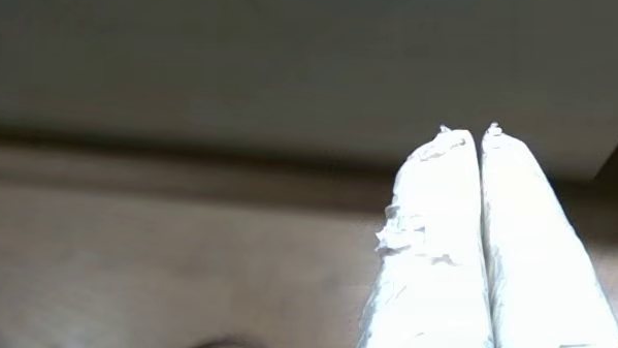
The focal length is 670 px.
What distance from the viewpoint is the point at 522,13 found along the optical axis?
1.695ft

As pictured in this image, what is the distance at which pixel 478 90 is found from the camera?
645 millimetres

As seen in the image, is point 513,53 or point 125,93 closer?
point 513,53

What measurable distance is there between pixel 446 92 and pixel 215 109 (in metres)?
0.28

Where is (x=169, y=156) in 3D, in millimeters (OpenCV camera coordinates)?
(-192, -24, 998)

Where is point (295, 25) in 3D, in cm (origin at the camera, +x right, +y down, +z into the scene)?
(-0.9, -12.9, 59.2)

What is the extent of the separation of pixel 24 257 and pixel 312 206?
392mm

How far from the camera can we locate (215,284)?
36.09 inches

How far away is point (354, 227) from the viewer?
36.20 inches

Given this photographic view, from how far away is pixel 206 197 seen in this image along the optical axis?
0.97 meters

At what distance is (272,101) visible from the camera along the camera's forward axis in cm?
74.7

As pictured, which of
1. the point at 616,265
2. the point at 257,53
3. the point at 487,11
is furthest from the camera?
the point at 616,265

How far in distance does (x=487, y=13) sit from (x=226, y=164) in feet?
1.76

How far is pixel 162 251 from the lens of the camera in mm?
944

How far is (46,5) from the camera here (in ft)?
2.10

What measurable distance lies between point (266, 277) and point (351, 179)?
0.18 meters

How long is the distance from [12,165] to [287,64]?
54.2 cm

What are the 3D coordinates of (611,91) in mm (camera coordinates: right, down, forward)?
(287, -79, 599)

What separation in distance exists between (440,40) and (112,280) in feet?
1.90

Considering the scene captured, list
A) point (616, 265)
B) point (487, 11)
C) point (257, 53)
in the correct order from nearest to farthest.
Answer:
point (487, 11), point (257, 53), point (616, 265)

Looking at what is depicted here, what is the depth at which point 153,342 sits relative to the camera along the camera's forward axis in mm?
898

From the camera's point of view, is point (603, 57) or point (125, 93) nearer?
point (603, 57)

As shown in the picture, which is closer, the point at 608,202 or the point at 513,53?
the point at 513,53
